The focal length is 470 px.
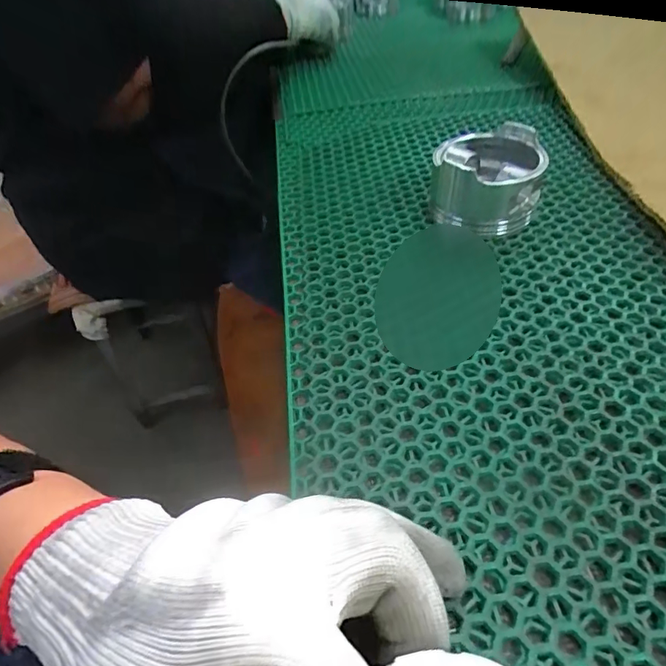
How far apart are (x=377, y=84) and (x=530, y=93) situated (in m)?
0.46

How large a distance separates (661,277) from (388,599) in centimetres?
27.5

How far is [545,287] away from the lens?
0.30m

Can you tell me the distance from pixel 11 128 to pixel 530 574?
0.67 meters

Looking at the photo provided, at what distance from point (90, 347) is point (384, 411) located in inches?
40.22

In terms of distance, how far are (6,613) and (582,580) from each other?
0.21 meters

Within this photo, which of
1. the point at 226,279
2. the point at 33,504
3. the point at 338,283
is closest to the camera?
the point at 33,504

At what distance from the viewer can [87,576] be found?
0.510 ft

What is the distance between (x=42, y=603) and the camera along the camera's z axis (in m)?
0.15

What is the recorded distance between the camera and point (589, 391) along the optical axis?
245mm

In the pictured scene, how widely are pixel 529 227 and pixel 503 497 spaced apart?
214 millimetres

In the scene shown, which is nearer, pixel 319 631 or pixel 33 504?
pixel 319 631

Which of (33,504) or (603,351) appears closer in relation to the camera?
(33,504)

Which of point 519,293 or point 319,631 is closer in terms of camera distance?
point 319,631

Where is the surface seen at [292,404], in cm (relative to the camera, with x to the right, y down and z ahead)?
(-2.2, 3.9, 25.8)

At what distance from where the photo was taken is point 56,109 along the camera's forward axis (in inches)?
19.38

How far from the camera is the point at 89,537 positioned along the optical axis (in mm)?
170

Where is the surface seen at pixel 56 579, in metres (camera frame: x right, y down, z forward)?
(-0.092, 0.082, 0.158)

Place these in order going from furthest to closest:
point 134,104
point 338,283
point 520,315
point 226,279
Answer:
point 226,279
point 134,104
point 338,283
point 520,315

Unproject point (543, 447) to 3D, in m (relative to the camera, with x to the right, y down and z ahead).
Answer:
(0.102, 0.055, 0.228)

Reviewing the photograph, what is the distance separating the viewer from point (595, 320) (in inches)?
11.03

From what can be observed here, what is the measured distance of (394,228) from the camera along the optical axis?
1.188 ft

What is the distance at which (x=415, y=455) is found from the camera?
0.23m
